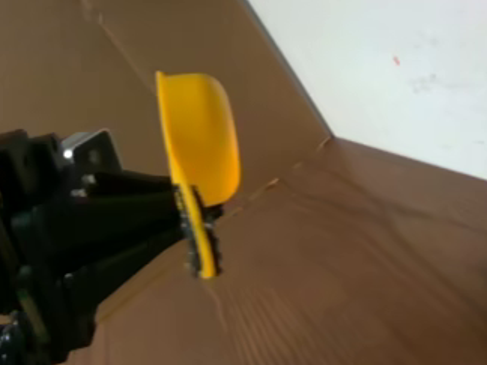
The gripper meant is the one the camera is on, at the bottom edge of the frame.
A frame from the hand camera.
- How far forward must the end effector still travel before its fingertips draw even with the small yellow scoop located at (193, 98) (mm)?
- 129 millimeters along the approach axis.
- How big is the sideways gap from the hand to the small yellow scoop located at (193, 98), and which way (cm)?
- 3.0 centimeters to the left to line up with the small yellow scoop located at (193, 98).
